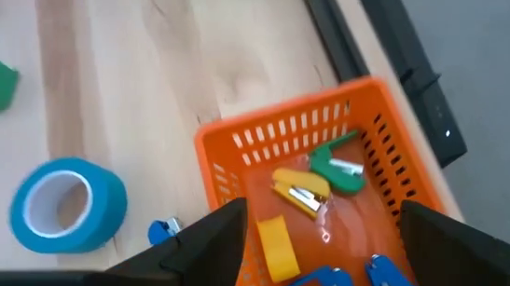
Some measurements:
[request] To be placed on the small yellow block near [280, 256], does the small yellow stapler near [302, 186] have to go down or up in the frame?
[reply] Down.
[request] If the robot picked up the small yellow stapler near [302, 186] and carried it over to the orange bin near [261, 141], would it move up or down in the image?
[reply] Up.
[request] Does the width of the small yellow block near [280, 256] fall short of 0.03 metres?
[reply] Yes.
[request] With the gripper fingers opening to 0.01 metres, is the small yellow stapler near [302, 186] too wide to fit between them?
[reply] Yes.
